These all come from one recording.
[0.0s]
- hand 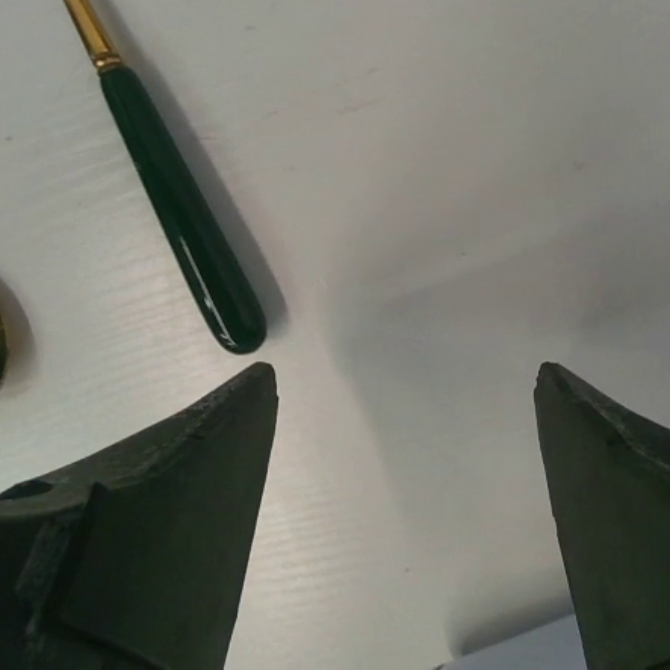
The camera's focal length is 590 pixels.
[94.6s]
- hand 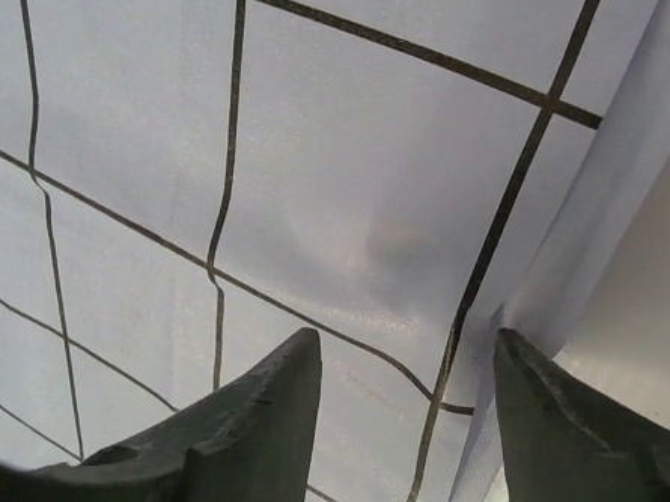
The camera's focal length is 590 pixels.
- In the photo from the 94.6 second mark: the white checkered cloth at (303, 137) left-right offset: Left: 2.7 cm
